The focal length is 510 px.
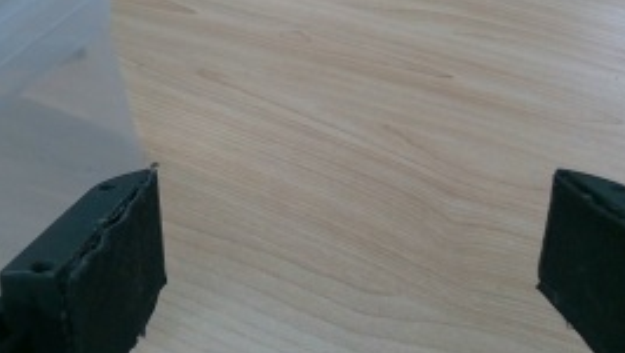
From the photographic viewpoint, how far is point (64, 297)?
64 mm

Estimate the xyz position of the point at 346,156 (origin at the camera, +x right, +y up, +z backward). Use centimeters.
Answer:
(1.8, 1.1, -26.7)

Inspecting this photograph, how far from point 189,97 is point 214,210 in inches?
3.26

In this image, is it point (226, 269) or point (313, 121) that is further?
point (313, 121)

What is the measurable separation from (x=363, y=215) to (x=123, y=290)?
172mm

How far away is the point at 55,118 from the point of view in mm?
190

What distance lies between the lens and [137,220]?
0.282 feet

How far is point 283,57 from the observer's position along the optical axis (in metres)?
0.318

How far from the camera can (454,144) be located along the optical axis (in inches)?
10.85

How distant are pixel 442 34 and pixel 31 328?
1.056ft

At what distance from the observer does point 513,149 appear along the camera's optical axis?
10.81 inches

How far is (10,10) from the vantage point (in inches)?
5.87

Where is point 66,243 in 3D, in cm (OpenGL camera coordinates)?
(-3.4, -0.9, -7.1)

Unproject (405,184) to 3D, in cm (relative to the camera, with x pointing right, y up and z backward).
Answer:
(4.6, -0.4, -25.6)

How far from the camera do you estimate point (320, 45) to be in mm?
327

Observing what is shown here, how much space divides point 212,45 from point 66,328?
0.919ft

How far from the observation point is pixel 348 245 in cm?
23.2

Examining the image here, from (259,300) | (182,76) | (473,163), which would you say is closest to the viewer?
(259,300)

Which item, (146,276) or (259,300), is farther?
(259,300)

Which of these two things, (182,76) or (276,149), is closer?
(276,149)

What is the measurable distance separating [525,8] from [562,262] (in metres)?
0.324

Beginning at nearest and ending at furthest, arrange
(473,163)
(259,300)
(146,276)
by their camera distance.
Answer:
(146,276) → (259,300) → (473,163)

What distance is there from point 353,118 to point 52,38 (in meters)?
0.162
